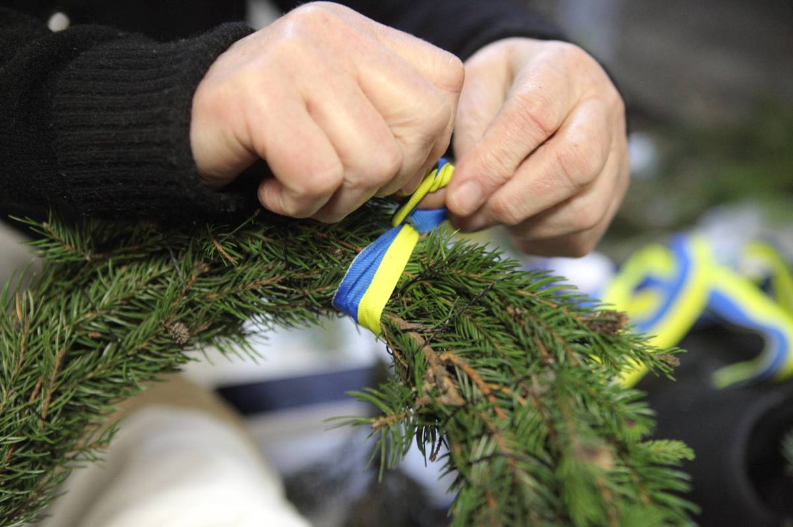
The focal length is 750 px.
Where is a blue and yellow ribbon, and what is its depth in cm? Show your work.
Location: (390, 255)
Endpoints: (350, 316), (449, 163)
Size in pixels = √((449 - 350)² + (316 - 163)²) = 182 px
Real size ≈ 8.0 cm
Depth = focal length · real size / size in pixels = 750 · 8.0 / 182 = 33.0 cm
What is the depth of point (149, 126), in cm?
29.9
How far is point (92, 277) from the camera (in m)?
0.357
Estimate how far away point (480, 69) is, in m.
0.438
